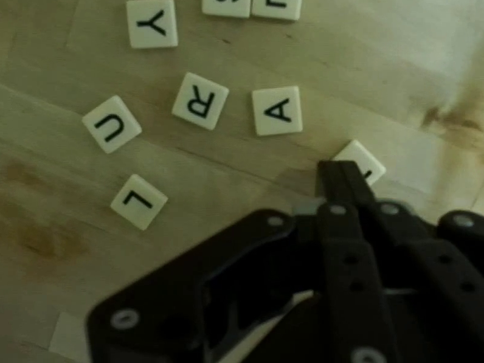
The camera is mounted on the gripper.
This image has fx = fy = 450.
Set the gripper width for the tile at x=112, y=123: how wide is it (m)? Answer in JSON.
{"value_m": 0.019}
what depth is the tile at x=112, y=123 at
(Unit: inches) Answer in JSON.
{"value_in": 7.3}
